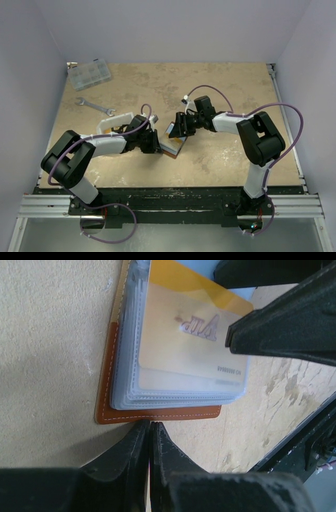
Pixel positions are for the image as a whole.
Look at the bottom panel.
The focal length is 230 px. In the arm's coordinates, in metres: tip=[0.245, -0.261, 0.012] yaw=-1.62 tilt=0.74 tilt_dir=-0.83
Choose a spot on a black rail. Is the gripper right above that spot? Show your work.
Black rail: at (319, 433)
Where the gripper would land: (145, 421)
Gap right in the picture ≈ 0.317 m
Gap up in the picture ≈ -0.114 m
Picture right, in the arm's axes = (cos(yaw), sin(yaw)) = (cos(-1.62), sin(-1.62)) = (-0.049, -0.999)
Picture up, in the arm's axes = (-sin(yaw), cos(yaw)) = (0.999, -0.049)
Move = gap right · picture right + gap up · picture up = 0.317 · (-0.049, -0.999) + (-0.114) · (0.999, -0.049) = (-0.129, -0.311) m
Target = tip + move = (0.245, -0.261) + (-0.129, -0.311) = (0.116, -0.572) m
Length of the move = √((-0.129)² + (-0.311)²) = 0.337 m
Lined up (within 0.02 m)? 0.337 ≥ 0.02, so no
